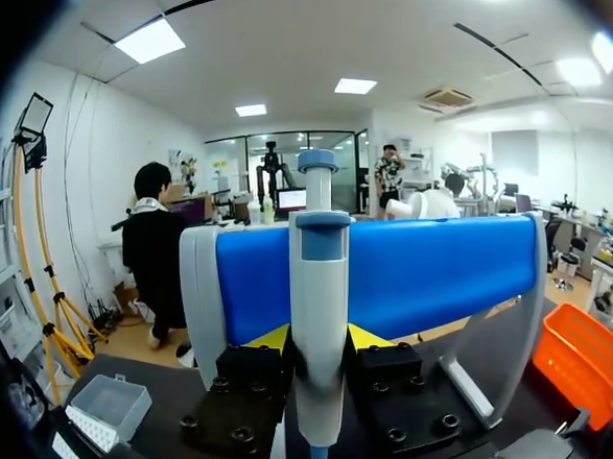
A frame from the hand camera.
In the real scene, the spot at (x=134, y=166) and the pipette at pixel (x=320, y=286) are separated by 3.38m, point to point.
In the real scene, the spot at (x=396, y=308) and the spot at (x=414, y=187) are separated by 4.85m, point to point.
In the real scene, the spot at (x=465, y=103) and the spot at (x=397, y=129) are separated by 1.66m, point to point.
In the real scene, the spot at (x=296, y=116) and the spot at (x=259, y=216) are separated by 4.12m, point to point.
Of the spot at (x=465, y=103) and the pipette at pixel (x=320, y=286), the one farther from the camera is the spot at (x=465, y=103).
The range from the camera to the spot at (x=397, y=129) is 4.16m.
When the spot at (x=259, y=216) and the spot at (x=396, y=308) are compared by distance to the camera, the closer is the spot at (x=396, y=308).
